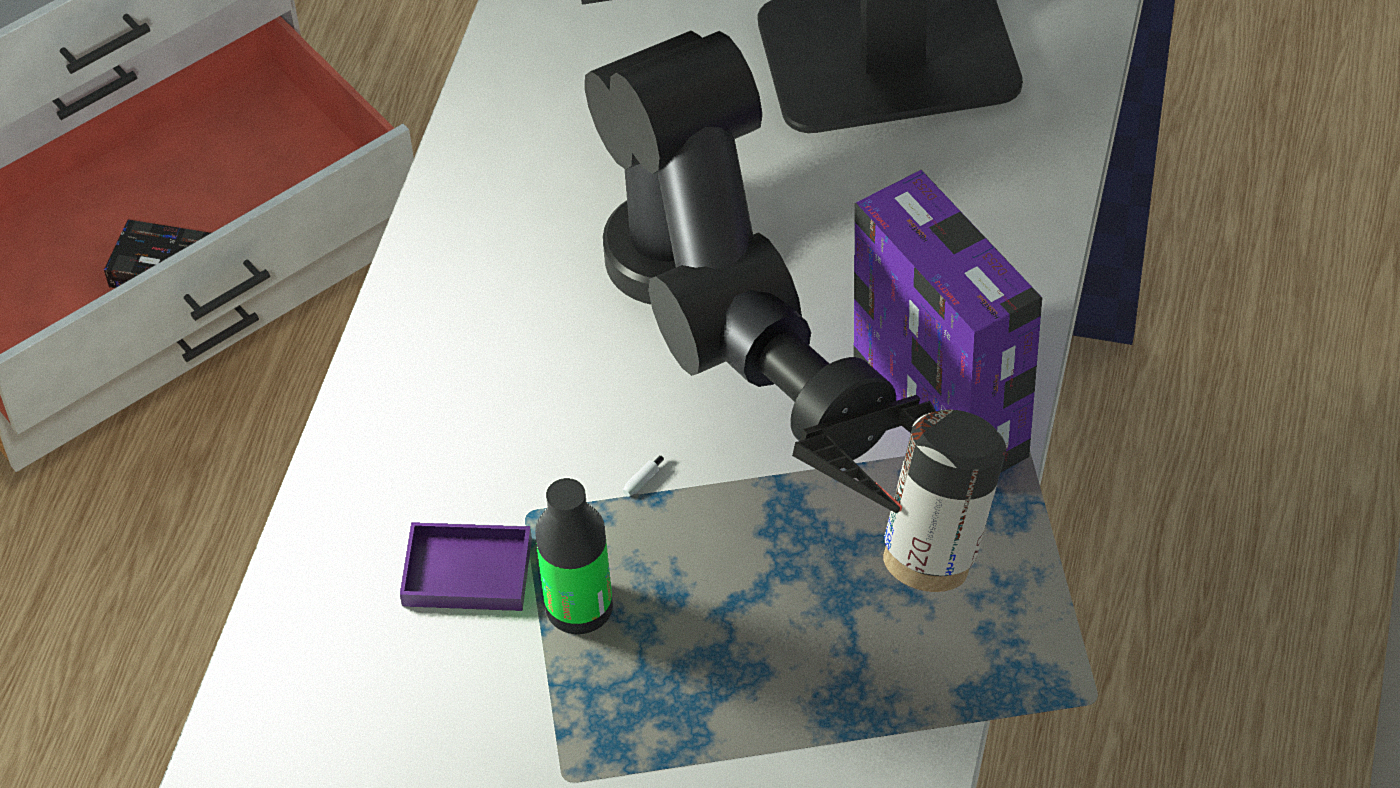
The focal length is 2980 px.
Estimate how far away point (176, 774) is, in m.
2.275
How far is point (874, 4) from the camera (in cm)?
262.8
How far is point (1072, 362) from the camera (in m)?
3.683
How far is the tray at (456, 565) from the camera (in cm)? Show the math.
Physical size ≈ 9.9 cm
Endpoints: (404, 564), (527, 568)
Size in pixels = √((527 - 404)² + (568 - 564)²) = 123 px
Distance from the camera = focal length × physical size / size in pixels = 2980 × 9.9 / 123 = 239.9 cm
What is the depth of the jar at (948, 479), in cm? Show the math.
Physical size ≈ 13.7 cm
Endpoints: (919, 589), (966, 412)
Size in pixels = √((966 - 919)² + (589 - 412)²) = 183 px
Distance from the camera = focal length × physical size / size in pixels = 2980 × 13.7 / 183 = 223.1 cm
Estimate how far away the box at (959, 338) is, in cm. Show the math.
Physical size ≈ 20.7 cm
Endpoints: (854, 227), (1032, 415)
Size in pixels = √((1032 - 854)² + (415 - 227)²) = 259 px
Distance from the camera = focal length × physical size / size in pixels = 2980 × 20.7 / 259 = 238.2 cm
